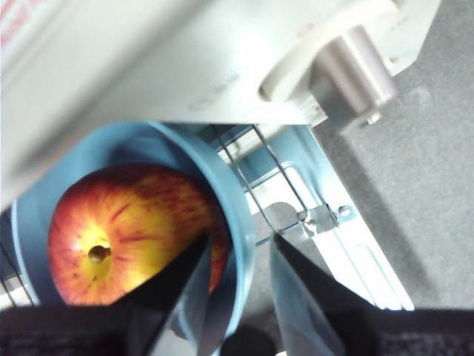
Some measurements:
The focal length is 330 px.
fingertips—the apple distance?
a. 26 millimetres
b. 45 millimetres
c. 15 millimetres
b.
